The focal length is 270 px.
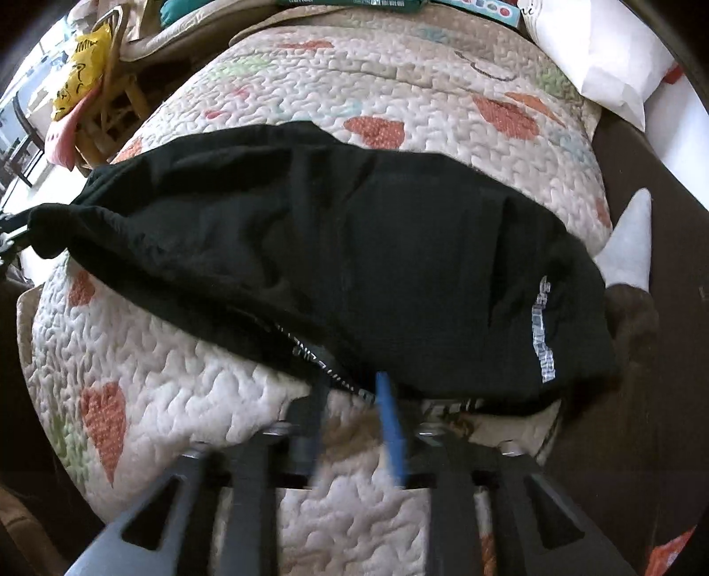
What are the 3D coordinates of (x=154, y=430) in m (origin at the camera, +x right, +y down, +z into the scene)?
(-0.134, 0.086, 0.135)

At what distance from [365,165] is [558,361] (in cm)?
18.0

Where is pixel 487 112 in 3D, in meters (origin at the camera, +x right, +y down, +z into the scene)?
(0.167, -0.234, 0.240)

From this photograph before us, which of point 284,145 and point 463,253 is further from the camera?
point 284,145

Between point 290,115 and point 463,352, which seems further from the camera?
point 290,115

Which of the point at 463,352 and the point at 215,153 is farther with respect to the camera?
the point at 215,153

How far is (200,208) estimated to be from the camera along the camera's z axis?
6.38 inches

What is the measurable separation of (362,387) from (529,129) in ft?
1.171

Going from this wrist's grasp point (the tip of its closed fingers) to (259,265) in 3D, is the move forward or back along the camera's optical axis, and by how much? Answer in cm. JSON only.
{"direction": "forward", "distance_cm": 2.1}

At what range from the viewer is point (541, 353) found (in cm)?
13.2

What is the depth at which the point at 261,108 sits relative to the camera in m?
0.237

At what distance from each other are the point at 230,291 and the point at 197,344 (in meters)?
0.050

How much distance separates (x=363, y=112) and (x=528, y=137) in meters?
0.202

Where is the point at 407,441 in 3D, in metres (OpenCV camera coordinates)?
(0.016, 0.040, 0.071)

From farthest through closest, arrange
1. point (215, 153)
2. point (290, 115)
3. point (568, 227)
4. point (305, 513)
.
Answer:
point (290, 115), point (568, 227), point (215, 153), point (305, 513)

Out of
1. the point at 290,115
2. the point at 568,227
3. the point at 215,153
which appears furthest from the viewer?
the point at 290,115

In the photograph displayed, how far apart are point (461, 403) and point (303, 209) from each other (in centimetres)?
14.9

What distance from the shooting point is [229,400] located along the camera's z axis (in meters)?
0.145

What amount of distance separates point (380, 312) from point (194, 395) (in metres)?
0.128

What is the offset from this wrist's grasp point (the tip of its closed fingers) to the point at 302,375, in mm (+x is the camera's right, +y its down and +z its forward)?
(-29, 4, 21)

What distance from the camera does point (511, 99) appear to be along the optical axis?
24.6 centimetres

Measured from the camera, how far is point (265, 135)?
0.190m

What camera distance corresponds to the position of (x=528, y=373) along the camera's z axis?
12.9 cm

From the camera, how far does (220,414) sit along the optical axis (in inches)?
5.68

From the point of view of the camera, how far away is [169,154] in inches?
6.51

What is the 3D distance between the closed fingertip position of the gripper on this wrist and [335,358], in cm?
1.6

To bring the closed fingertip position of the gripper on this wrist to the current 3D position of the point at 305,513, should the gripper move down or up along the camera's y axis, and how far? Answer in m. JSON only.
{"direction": "down", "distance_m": 0.087}
